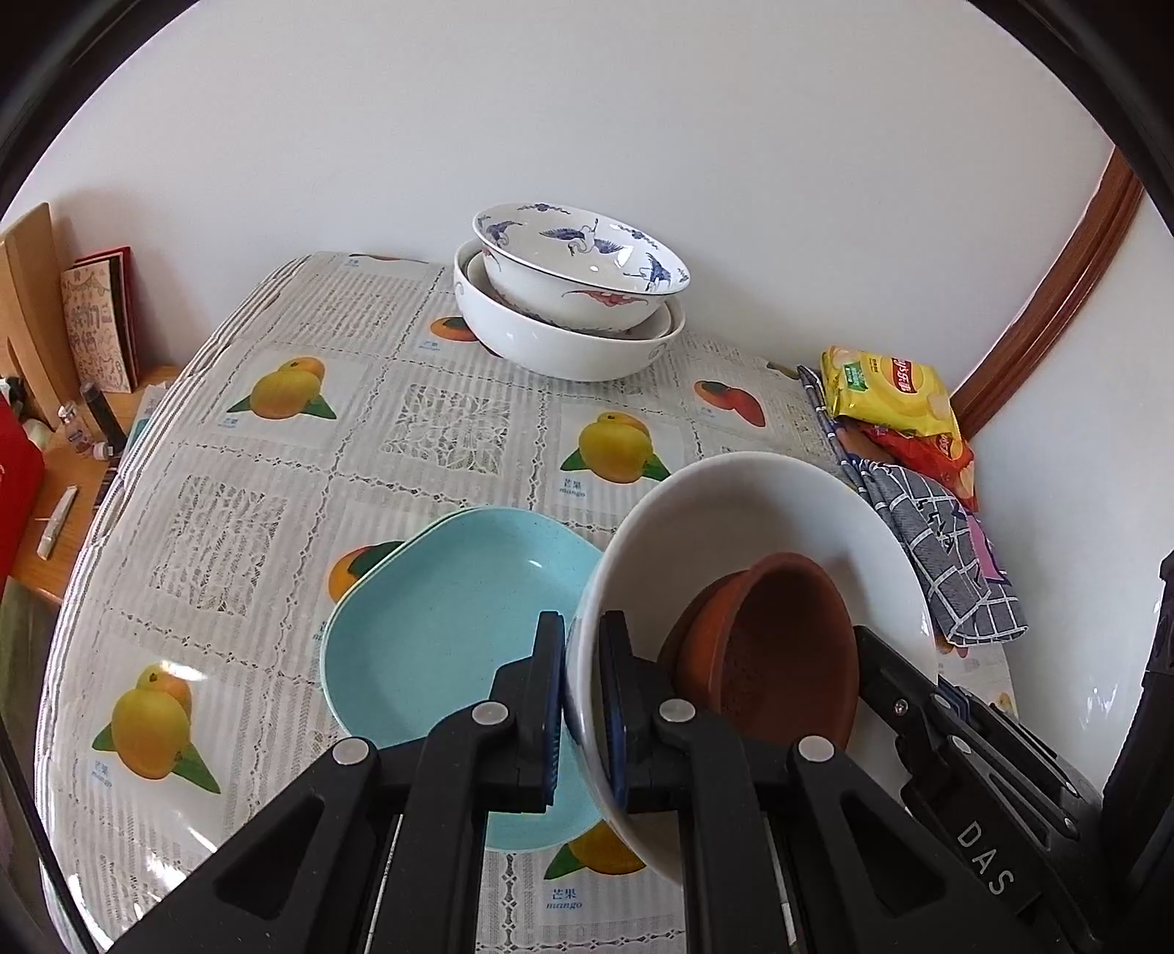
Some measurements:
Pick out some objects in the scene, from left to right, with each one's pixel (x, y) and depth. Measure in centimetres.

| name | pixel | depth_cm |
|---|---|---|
| light blue plate | [423, 636] | 20.2 |
| brown clay bowl | [769, 647] | 12.5 |
| yellow snack bag | [908, 397] | 40.9 |
| red snack bag | [947, 459] | 42.8 |

